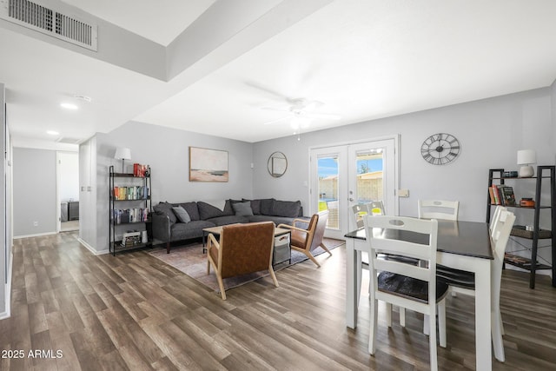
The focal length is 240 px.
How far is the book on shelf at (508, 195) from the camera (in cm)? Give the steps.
Opposite edges: (507, 185), (507, 206)
Real span ~ 27.0 cm
Span in pixels = 206 - 185 = 21 px
Distance from the camera = focal length * real span / span in pixels = 240 * 27.0 / 21 = 308.6 cm
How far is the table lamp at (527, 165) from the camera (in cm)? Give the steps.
Opposite edges: (526, 149), (526, 177)
Real span ~ 36.2 cm
Span in pixels = 177 - 149 = 28 px
Distance from the camera = focal length * real span / span in pixels = 240 * 36.2 / 28 = 310.3 cm
